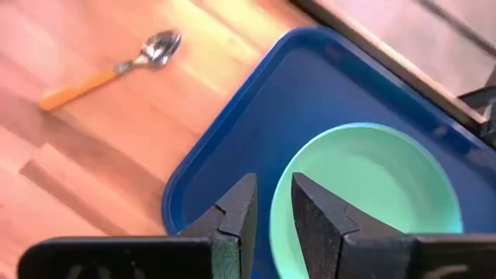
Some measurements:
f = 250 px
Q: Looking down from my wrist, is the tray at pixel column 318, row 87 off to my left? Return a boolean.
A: False
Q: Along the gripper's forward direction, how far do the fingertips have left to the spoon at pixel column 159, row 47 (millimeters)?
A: 259 mm
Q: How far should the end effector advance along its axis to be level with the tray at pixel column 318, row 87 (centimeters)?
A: 27.6 cm
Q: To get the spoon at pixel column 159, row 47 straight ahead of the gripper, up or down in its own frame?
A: Up
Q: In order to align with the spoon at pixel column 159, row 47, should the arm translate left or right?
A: Left
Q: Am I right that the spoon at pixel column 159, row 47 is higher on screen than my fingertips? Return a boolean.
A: True
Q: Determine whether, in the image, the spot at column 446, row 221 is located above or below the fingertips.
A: Below
